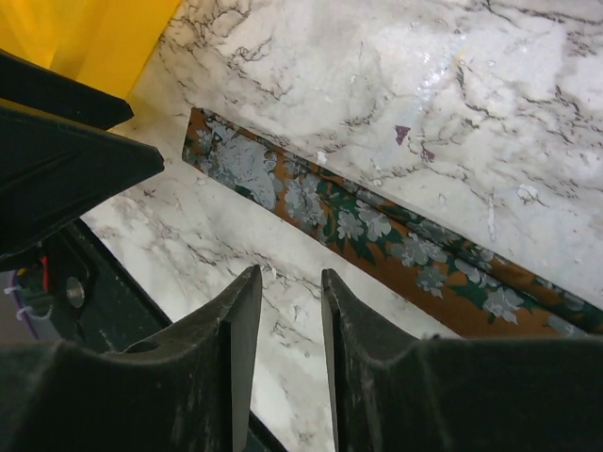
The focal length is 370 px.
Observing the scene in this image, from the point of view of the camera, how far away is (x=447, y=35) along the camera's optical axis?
0.540 feet

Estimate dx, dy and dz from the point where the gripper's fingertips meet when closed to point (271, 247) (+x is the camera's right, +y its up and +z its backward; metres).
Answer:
(-0.015, 0.008, -0.082)

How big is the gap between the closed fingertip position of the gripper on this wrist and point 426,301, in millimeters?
66

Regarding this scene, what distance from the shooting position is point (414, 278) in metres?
0.169

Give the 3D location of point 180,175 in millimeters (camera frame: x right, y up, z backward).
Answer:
(-89, 38, -265)

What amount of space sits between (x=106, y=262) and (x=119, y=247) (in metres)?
0.025

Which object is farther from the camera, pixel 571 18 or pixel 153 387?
pixel 571 18

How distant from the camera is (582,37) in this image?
14.0 cm

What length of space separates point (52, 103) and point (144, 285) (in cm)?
15.1

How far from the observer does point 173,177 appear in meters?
0.269

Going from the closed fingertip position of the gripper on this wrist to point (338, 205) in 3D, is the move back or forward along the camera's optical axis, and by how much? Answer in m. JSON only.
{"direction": "forward", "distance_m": 0.037}

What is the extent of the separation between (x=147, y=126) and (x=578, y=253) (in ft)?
0.912

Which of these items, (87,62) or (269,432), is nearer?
(87,62)

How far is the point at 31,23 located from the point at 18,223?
0.297 meters

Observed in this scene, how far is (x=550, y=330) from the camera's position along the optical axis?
145mm

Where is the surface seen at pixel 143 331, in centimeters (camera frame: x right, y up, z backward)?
(-13.5, -8.7, -30.9)

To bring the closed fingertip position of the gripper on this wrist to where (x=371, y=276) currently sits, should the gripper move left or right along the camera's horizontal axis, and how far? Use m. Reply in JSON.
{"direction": "right", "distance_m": 0.042}

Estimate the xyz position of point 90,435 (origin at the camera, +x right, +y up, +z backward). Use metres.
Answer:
(-0.022, -0.021, -0.037)

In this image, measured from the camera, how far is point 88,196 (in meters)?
0.161

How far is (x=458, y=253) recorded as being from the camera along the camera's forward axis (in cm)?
16.4

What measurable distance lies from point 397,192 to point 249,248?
0.104 meters

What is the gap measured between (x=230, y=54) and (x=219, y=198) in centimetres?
9.1

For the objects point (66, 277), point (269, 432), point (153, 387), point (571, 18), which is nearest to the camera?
point (153, 387)

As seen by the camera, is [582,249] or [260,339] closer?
[582,249]

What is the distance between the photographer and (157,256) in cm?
29.1

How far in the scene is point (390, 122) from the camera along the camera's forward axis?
7.19 inches

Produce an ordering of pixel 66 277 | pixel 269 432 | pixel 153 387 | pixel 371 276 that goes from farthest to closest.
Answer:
pixel 66 277 > pixel 269 432 > pixel 371 276 > pixel 153 387
